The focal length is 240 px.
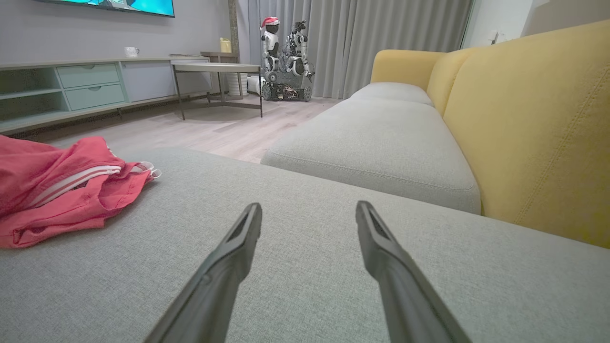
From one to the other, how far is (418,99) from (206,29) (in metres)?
2.69

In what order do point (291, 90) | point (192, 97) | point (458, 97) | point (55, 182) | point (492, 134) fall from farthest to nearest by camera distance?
1. point (291, 90)
2. point (192, 97)
3. point (458, 97)
4. point (492, 134)
5. point (55, 182)

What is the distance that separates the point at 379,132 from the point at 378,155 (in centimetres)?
14.9

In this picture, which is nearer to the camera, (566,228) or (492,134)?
(566,228)

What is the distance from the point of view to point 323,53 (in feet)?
11.01

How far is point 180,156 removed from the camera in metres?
0.49

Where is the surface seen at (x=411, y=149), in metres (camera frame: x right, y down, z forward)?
(0.271, -0.107, 0.602)

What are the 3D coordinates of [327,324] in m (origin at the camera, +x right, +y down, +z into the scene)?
(0.017, 0.102, 0.179)

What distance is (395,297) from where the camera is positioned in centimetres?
6.7

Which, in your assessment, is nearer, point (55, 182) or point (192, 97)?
point (55, 182)

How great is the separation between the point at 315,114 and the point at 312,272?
98.17 inches

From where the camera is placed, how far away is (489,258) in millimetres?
249

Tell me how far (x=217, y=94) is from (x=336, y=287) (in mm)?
3211

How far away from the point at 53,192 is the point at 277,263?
0.30 m

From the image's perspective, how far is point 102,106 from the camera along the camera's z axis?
1.74 metres

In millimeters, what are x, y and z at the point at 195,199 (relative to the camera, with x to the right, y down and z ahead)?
(-153, 12, 324)

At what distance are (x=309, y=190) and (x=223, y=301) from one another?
11.90 inches

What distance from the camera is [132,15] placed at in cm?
201.7

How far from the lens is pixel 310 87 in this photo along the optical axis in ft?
10.73

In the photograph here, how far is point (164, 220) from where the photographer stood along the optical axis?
0.925 feet

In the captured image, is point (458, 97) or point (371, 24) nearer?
point (458, 97)

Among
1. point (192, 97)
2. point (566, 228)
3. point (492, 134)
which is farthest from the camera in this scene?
point (192, 97)

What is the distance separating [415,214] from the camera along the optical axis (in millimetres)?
328
